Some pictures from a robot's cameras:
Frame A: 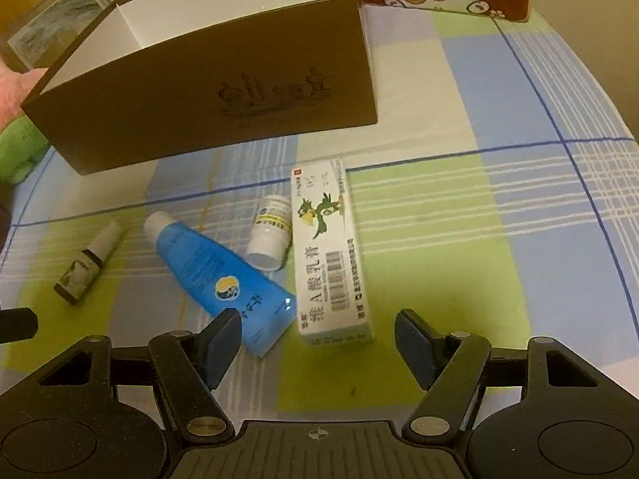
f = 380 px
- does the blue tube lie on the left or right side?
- left
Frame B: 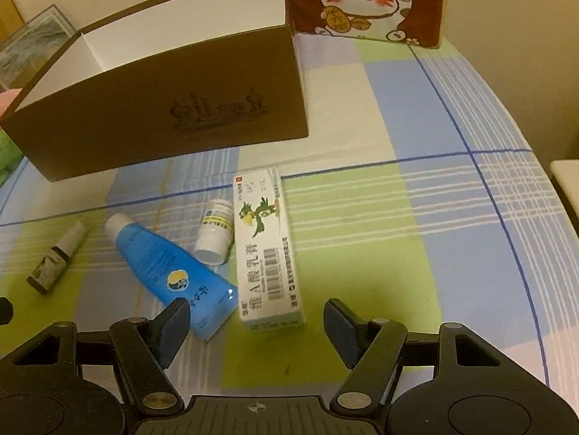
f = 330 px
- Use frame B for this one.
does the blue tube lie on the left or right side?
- left
